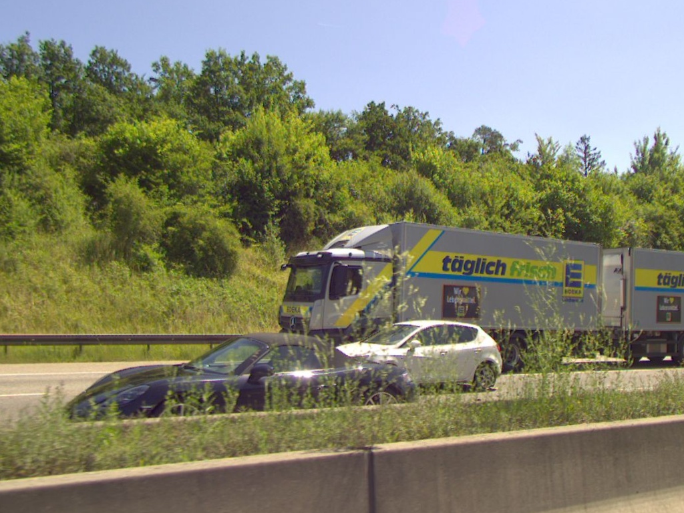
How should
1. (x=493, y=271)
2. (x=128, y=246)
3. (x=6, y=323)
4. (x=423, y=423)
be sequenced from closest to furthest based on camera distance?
(x=423, y=423) < (x=493, y=271) < (x=6, y=323) < (x=128, y=246)

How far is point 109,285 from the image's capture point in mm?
24765

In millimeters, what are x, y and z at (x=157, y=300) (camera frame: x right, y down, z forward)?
(-6868, 1608, 24520)

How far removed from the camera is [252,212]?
3396 centimetres

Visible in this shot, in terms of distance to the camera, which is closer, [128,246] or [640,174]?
[128,246]

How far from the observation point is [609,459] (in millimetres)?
3974

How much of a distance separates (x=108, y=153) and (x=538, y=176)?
2897 centimetres

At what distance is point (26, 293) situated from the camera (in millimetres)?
22861

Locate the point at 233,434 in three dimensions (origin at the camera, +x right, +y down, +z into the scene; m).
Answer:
(-0.58, 0.92, 3.48)

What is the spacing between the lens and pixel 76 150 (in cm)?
3223

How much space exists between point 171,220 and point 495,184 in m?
20.7

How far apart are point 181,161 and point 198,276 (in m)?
7.32

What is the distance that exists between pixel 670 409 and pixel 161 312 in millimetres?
21766

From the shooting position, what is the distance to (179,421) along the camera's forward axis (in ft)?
13.1

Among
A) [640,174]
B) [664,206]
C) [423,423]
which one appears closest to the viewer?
[423,423]

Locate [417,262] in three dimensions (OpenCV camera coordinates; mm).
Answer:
(1949, 150, 16941)

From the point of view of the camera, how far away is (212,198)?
97.2ft

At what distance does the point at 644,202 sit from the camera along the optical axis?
5289cm

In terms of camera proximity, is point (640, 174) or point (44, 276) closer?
point (44, 276)

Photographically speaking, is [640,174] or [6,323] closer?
[6,323]

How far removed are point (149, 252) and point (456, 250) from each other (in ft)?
46.9

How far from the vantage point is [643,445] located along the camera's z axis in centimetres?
417

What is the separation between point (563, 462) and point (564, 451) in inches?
2.6
